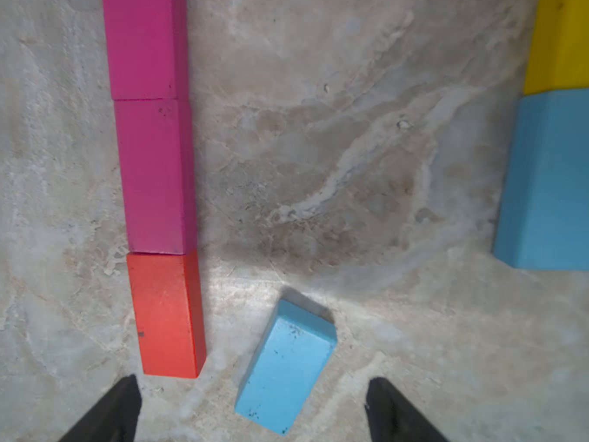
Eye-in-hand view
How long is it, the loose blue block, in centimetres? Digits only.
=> 6.3
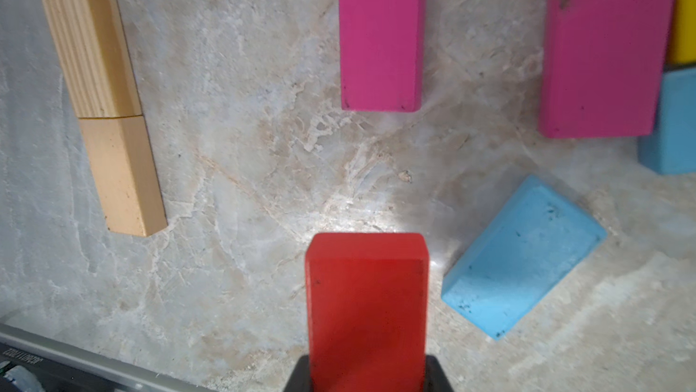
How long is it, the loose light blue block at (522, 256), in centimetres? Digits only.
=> 5.8
